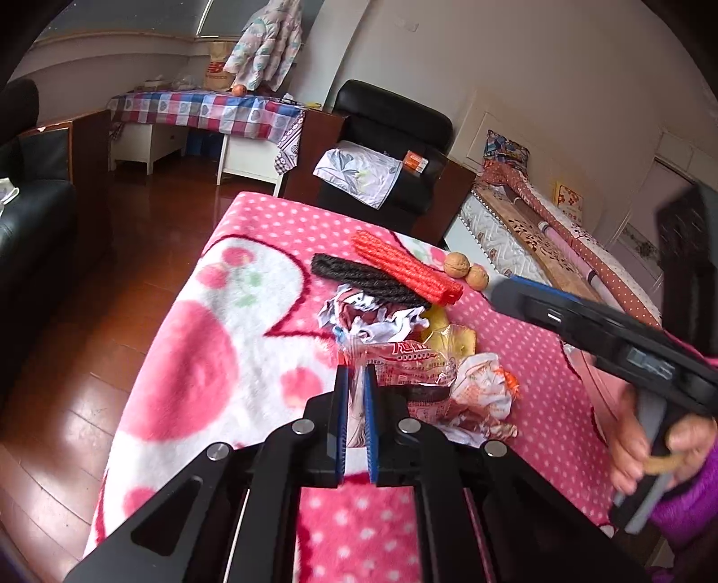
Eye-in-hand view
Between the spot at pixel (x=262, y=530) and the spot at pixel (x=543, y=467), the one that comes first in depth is the spot at pixel (x=262, y=530).
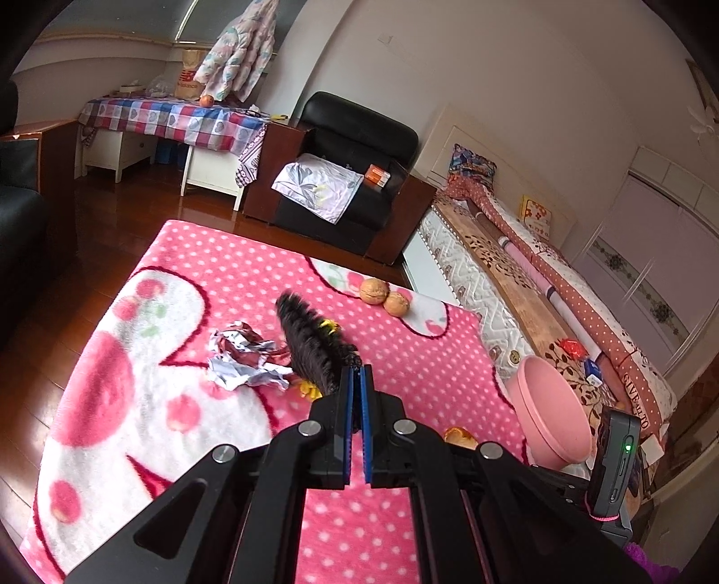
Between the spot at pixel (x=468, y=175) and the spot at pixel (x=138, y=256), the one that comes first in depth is the spot at pixel (x=138, y=256).
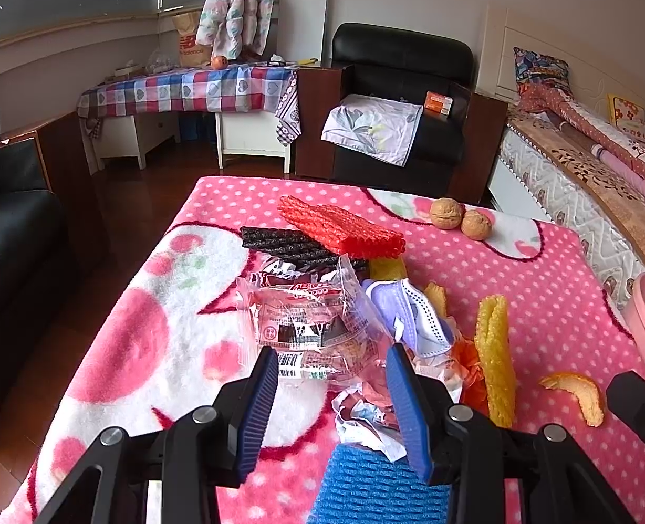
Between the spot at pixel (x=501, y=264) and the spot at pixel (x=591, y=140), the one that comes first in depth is the spot at pixel (x=501, y=264).
